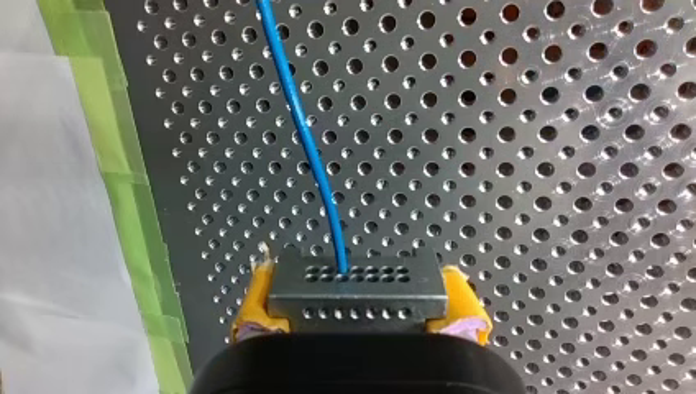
The camera is separated from pixel (355, 302) by 113 millimetres.
In the depth comparison of pixel (66, 309) and pixel (478, 263), the closer one is pixel (478, 263).
Looking at pixel (32, 237) and pixel (215, 168), the one further back is pixel (32, 237).
The distance between the lens and pixel (284, 260) is 127 millimetres.
The picture puts pixel (187, 20) at a depth of 288 millimetres.
The actual distance between pixel (284, 260) and pixel (187, 20) is close to 217 millimetres.
